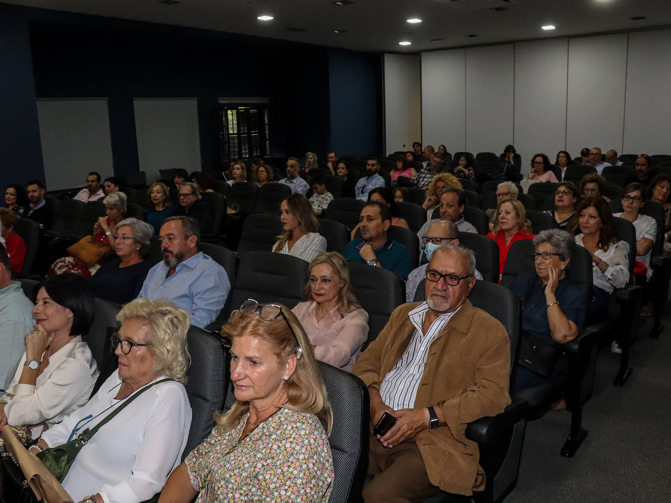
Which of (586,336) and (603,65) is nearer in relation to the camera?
(586,336)

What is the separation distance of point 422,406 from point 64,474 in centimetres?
124

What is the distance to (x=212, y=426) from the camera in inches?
78.0

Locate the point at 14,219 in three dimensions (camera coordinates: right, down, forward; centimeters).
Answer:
(-262, -26, 476)

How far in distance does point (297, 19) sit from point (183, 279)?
6.98 metres

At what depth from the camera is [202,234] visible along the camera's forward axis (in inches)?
216

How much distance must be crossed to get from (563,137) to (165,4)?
8928mm

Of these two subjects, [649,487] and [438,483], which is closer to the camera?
[438,483]

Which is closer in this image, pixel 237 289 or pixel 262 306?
pixel 262 306

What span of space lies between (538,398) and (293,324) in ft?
4.21

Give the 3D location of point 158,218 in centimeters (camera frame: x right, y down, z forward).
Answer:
(-180, -34, 596)

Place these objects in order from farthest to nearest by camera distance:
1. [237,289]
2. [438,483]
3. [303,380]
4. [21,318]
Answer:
[237,289] → [21,318] → [438,483] → [303,380]

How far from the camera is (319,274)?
279 centimetres

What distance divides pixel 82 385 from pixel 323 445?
1.20 m

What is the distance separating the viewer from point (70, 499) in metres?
1.63

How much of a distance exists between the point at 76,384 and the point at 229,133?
35.9 ft

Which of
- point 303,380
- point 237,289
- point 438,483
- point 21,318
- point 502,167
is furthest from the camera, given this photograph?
point 502,167

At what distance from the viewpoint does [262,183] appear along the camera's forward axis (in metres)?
8.57

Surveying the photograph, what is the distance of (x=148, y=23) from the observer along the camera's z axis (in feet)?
29.1

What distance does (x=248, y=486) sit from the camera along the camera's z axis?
1.48 meters

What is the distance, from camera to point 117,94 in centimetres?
1056

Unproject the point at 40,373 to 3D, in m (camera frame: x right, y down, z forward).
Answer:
(-1.18, 0.49, 2.34)

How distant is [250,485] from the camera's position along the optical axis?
1.48m
